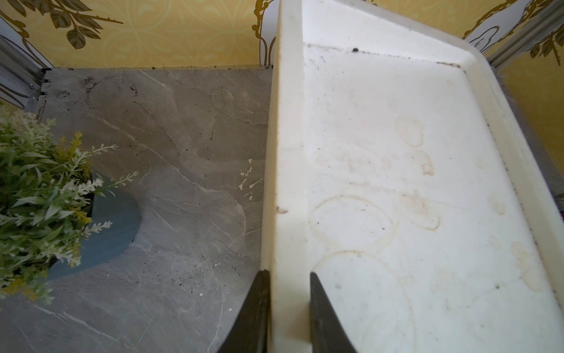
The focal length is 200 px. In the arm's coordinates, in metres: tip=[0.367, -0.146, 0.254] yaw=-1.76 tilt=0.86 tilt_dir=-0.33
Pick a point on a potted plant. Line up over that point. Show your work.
Potted plant: pixel (57, 210)
Going straight down, the gripper lands at: (282, 283)
Gap right in the picture ≈ -0.183 m
Gap up in the picture ≈ 0.047 m
Picture right, in the arm's axes = (cos(yaw), sin(yaw)) = (cos(-1.76), sin(-1.76)) = (-0.188, -0.982)
Picture up, in the arm's axes = (-sin(yaw), cos(yaw)) = (0.982, -0.188)
Move = gap right × picture right + gap up × picture up = -0.183 × (-0.188, -0.982) + 0.047 × (0.982, -0.188) = (0.081, 0.171) m
Goal = tip + move = (0.367, -0.146) + (0.081, 0.171) = (0.448, 0.025) m
Distance to move = √(0.081² + 0.171²) = 0.189 m
Lined up already (within 0.02 m)? 0.189 ≥ 0.02, so no
